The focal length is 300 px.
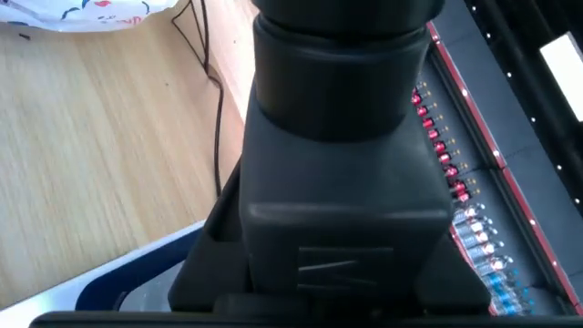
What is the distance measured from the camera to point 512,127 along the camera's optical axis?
1820 millimetres

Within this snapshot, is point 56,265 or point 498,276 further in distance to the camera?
point 498,276

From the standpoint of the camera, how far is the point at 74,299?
10.6 centimetres

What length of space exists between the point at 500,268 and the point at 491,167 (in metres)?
0.58

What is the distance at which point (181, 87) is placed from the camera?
0.36 m

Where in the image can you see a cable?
(219, 113)

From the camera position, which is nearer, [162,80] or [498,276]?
[162,80]

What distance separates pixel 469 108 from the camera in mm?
1759

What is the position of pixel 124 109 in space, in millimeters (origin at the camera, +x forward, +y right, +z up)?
(254, -144, 47)

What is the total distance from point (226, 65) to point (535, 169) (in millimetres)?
2069

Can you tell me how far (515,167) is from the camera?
180.7cm

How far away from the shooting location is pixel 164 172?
268 mm

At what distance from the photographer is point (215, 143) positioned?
375 millimetres

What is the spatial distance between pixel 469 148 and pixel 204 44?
1.83m

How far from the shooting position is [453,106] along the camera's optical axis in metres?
1.83

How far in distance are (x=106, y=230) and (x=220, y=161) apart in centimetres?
19.0

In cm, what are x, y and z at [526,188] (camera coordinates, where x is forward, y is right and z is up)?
(179.7, 142.4, -14.4)

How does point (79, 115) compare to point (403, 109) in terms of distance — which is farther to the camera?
point (79, 115)
